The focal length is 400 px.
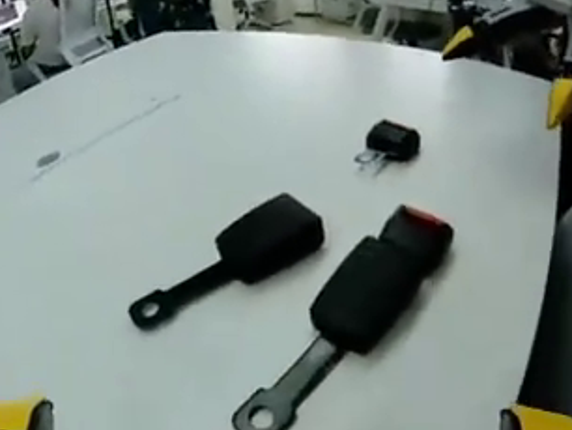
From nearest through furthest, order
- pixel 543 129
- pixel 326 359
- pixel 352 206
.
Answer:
pixel 326 359 → pixel 352 206 → pixel 543 129

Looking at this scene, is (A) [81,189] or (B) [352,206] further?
(A) [81,189]

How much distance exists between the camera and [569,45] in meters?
0.28

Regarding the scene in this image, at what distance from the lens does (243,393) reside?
0.22m

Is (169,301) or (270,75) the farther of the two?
(270,75)

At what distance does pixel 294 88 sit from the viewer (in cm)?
59.7

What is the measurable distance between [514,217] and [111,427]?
14.22 inches

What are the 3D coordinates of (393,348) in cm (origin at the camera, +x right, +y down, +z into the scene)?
(6.8, 8.4, 23.4)

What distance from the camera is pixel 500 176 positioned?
37.4cm

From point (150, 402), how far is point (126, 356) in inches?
1.65

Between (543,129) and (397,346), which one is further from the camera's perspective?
(543,129)

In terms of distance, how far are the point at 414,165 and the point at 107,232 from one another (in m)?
0.31

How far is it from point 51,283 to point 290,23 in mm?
4424

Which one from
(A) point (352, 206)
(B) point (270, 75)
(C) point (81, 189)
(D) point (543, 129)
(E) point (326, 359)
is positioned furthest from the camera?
(B) point (270, 75)

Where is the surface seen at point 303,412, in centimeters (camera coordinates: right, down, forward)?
(1.1, 11.2, 20.6)

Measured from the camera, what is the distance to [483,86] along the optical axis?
1.910 ft

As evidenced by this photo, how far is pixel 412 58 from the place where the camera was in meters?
0.71

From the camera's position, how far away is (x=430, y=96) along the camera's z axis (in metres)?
0.55

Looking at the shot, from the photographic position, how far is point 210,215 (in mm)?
353

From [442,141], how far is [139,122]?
415mm

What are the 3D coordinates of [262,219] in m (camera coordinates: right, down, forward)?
(-0.018, 0.004, 0.298)

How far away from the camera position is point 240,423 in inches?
7.79

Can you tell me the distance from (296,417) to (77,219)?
0.29 m
